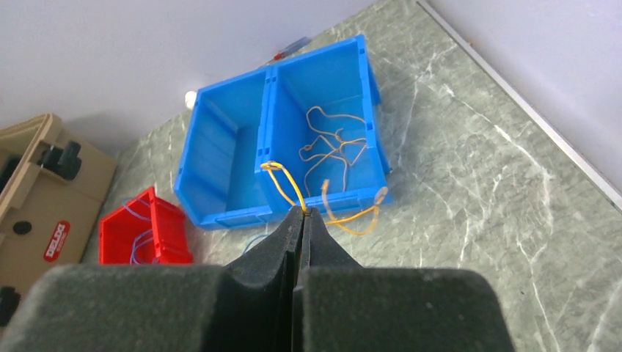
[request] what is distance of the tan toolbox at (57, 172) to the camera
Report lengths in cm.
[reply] 58 cm
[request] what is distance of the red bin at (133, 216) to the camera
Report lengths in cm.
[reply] 57 cm
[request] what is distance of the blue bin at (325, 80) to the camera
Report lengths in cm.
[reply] 53 cm
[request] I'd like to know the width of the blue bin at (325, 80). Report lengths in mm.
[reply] 153 mm
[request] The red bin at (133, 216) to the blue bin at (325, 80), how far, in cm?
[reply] 42 cm
